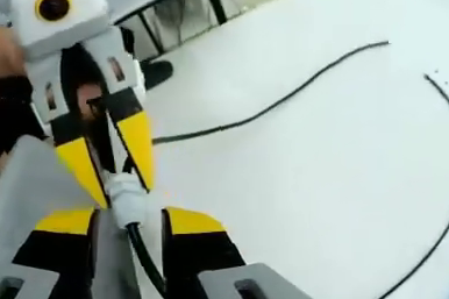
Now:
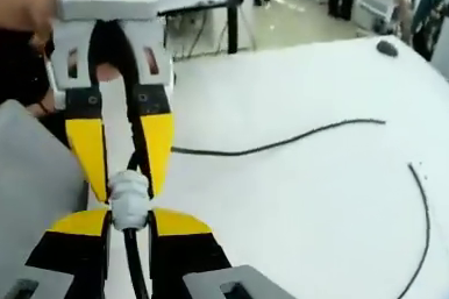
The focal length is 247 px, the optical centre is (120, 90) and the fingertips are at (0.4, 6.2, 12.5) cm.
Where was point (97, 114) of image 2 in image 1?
[79, 134]
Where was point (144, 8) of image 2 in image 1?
[95, 25]
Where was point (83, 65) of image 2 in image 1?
[58, 95]
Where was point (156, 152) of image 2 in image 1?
[139, 150]
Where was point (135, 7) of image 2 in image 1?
[87, 27]
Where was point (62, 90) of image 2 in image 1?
[47, 123]
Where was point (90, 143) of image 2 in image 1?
[79, 161]
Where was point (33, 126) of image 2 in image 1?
[50, 153]
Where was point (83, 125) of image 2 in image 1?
[70, 147]
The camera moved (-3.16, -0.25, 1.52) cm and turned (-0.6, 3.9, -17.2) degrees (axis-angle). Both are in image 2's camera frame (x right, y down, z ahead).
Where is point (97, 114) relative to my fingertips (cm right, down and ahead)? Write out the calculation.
Same point in image 1: (79, 134)
Lens distortion: small
Without the rotation = (79, 134) rotated by (0.6, -3.9, 17.2) degrees = (51, 115)
Parallax in x = 51 - 97 = -46 px
Pixels from centre = 51 - 120 = -69 px
Depth = (focal length · move right - pixels from centre · move ahead) / parallax = (247 · (-3.16) - (-69) · 1.52) / (-46) = (-780.52 - (-104.88)) / (-46) = -675.64 / (-46) = 14.7 cm
Right of the camera = (x - centre x) · depth / focal length = (97 - 120) · 14.7 / 247 = -1.4 cm
Down from the camera = (y - centre y) · depth / focal length = (114 - 90) · 14.7 / 247 = 1.4 cm
From the fingertips = (right, down, depth) - fingertips = (-1.4, 1.4, 14.7) - (0.4, 6.2, 12.5) = (-1.8, -4.8, 2.2) cm
Is that point where the fingertips would close? no
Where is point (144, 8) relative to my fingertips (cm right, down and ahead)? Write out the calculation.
Same point in image 1: (95, 25)
Lens distortion: small
Without the rotation = (95, 25) rotated by (0.6, -3.9, 17.2) degrees = (99, 15)
Parallax in x = 99 - 144 = -45 px
Pixels from centre = 99 - 120 = -21 px
Depth = (focal length · move right - pixels from centre · move ahead) / parallax = (247 · (-3.16) - (-21) · 1.52) / (-45) = (-780.52 - (-31.92)) / (-45) = -748.6 / (-45) = 16.6 cm
Right of the camera ≈ 1.7 cm
Down from the camera ≈ -5.7 cm
From the fingertips = (right, down, depth) - fingertips = (1.7, -5.7, 16.6) - (0.4, 6.2, 12.5) = (1.3, -11.9, 4.1) cm
Is that point where the fingertips would close? no
